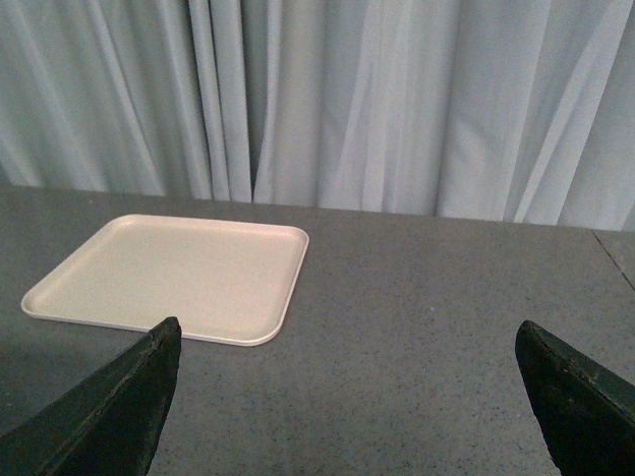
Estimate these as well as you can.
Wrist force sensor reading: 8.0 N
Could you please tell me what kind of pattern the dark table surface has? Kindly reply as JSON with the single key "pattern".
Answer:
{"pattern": "speckled"}
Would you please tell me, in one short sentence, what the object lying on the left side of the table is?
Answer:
It is a shallow, cream-coloured rectangular tray.
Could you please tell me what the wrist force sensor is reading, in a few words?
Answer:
It reads 8.0 N.
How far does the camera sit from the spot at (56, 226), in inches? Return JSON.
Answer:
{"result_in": 25.0}
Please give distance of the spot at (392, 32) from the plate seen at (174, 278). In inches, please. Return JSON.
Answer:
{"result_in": 16.2}
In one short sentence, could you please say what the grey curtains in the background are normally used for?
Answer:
They are normally used to block light or give privacy.
